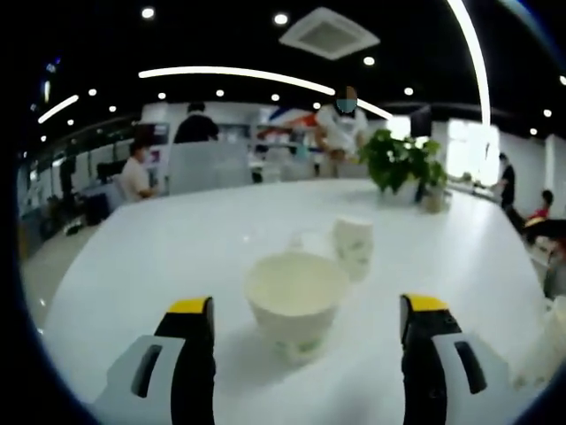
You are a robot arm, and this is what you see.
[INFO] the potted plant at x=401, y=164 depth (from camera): 58.4 cm.
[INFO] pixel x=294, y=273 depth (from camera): 14.0 cm.
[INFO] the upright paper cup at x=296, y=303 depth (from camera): 11.0 cm.
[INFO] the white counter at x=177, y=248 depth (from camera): 30.5 cm.
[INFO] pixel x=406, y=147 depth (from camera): 57.1 cm.
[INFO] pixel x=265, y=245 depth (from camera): 34.3 cm.
